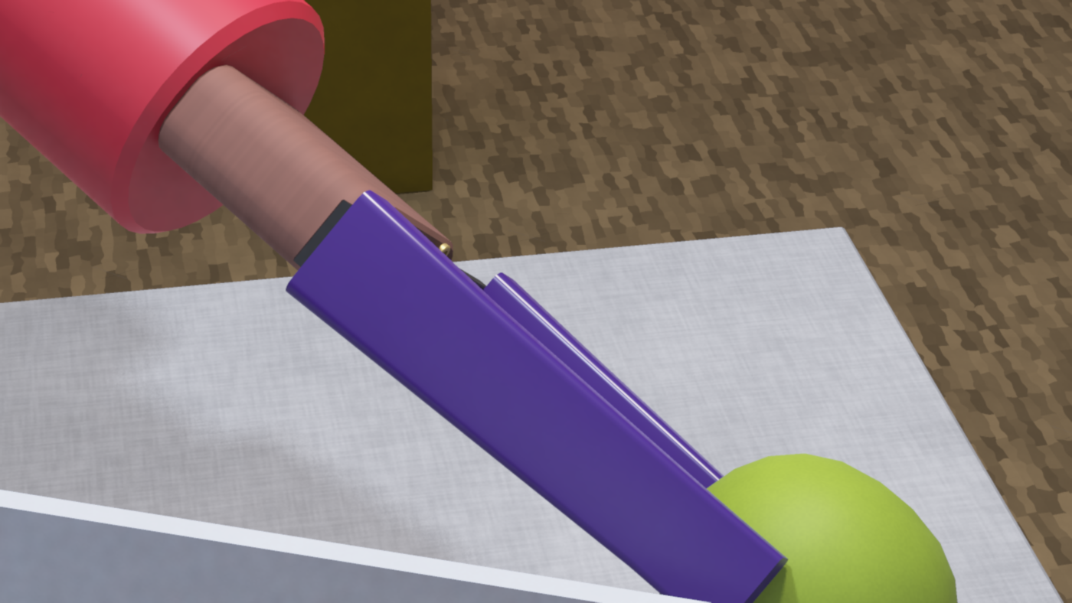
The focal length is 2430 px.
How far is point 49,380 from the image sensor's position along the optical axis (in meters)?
0.849

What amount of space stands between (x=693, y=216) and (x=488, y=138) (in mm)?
248

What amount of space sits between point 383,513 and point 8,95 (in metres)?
0.235

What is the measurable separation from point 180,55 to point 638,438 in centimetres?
14.9

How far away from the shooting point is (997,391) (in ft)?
6.852

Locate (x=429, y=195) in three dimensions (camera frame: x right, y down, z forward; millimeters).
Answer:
(-103, -102, 2353)

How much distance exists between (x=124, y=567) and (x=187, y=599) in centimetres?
1.5

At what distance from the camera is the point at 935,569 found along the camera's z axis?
53.7 cm

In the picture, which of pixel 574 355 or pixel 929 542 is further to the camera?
pixel 574 355

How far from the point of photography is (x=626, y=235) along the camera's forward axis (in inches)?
90.40

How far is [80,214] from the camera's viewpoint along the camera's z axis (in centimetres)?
231.2

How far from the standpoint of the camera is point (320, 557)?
0.500 m

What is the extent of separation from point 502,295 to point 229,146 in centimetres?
9.3

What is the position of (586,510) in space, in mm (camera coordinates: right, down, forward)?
(11, 45, 523)

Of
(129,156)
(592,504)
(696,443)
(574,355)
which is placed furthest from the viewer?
(696,443)

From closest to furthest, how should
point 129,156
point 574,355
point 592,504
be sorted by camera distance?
point 592,504 → point 129,156 → point 574,355

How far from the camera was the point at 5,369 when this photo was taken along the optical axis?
0.854 m

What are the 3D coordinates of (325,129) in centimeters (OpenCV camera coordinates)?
(-19.8, -16.2, 229.6)

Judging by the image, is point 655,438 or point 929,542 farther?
point 655,438

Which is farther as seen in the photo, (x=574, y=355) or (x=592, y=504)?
(x=574, y=355)

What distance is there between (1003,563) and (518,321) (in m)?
0.221

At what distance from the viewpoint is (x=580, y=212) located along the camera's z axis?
2331mm

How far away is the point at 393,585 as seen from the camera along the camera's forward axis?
50.0 cm
